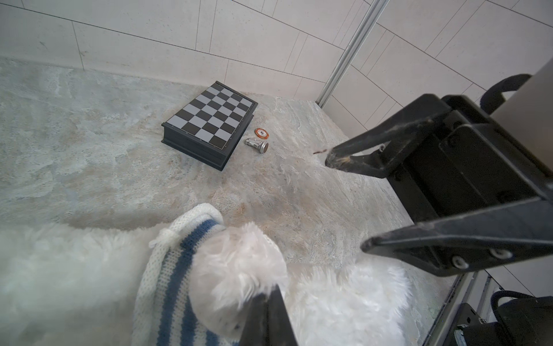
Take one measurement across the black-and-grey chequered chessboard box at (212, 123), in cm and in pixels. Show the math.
Actual size ≈ 12.9 cm
Edge pixels: (183, 108), (240, 138)
Size in pixels = √((240 − 183)² + (138 − 108)²) = 64 px
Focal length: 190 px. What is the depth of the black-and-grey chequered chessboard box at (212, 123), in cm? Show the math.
Depth = focal length × actual size / size in pixels = 190 × 12.9 / 64 = 38.3 cm
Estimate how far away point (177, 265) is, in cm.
12.1
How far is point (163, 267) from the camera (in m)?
0.118
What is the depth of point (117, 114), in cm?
37.1
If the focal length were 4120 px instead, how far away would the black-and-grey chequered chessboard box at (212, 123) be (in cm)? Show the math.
Depth = focal length × actual size / size in pixels = 4120 × 12.9 / 64 = 830.4 cm
